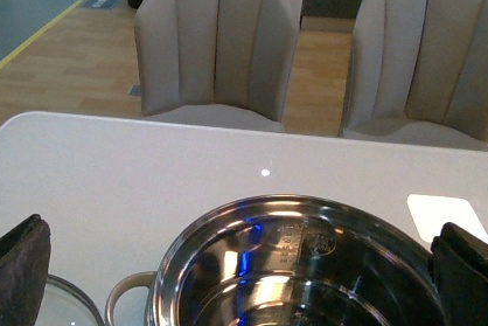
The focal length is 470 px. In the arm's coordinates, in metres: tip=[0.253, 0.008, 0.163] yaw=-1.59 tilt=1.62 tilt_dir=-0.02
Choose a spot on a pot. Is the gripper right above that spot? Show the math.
Pot: pixel (288, 302)
Going straight down, the gripper lands: below the picture
Offset right in the picture ≈ 0.088 m
Offset up in the picture ≈ 0.238 m
Picture right, in the arm's axes = (cos(yaw), sin(yaw)) = (cos(-1.59), sin(-1.59)) = (-0.019, -1.000)
Picture up, in the arm's axes = (-sin(yaw), cos(yaw)) = (1.000, -0.019)
Move = offset right × picture right + offset up × picture up = 0.088 × (-0.019, -1.000) + 0.238 × (1.000, -0.019) = (0.236, -0.093) m
Goal = tip + move = (0.253, 0.008) + (0.236, -0.093) = (0.489, -0.085) m
Length of the move = √(0.236² + (-0.093)²) = 0.254 m
Lined up (within 0.02 m)? 0.254 ≥ 0.02, so no
